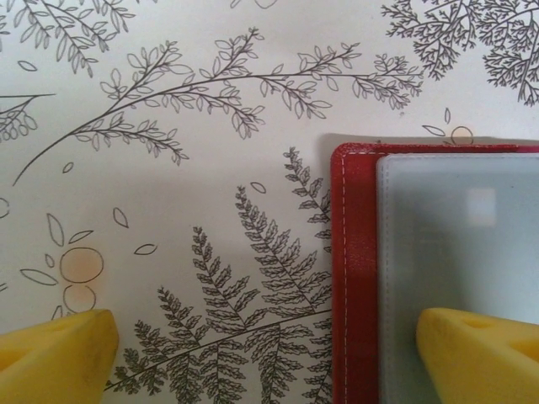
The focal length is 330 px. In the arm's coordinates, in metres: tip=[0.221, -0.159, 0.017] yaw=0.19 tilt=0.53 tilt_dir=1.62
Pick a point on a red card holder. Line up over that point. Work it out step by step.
Red card holder: at (354, 160)
Where the gripper would land: (276, 316)
Error right in the image ≈ 0.023 m
Error up in the image ≈ 0.046 m
Image right, in the arm's axes = (cos(yaw), sin(yaw)) = (cos(0.19), sin(0.19)) = (0.982, 0.189)
Image up, in the arm's axes = (-sin(yaw), cos(yaw)) = (-0.189, 0.982)
Move = error right × image right + error up × image up = 0.023 × (0.982, 0.189) + 0.046 × (-0.189, 0.982) = (0.014, 0.050) m
Target = tip + move = (0.221, -0.159) + (0.014, 0.050) = (0.235, -0.109) m
Length of the move = √(0.014² + 0.050²) = 0.052 m
Lined up already (within 0.02 m)? 0.052 ≥ 0.02, so no
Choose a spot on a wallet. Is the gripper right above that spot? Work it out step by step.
Wallet: at (373, 292)
Where the gripper would land: (276, 316)
Error right in the image ≈ 0.027 m
Error up in the image ≈ 0.008 m
Image right, in the arm's axes = (cos(yaw), sin(yaw)) = (cos(0.19), sin(0.19)) = (0.982, 0.189)
Image up, in the arm's axes = (-sin(yaw), cos(yaw)) = (-0.189, 0.982)
Move = error right × image right + error up × image up = 0.027 × (0.982, 0.189) + 0.008 × (-0.189, 0.982) = (0.025, 0.013) m
Target = tip + move = (0.221, -0.159) + (0.025, 0.013) = (0.246, -0.146) m
Length of the move = √(0.025² + 0.013²) = 0.028 m
Lined up (within 0.02 m)? 0.028 ≥ 0.02, so no
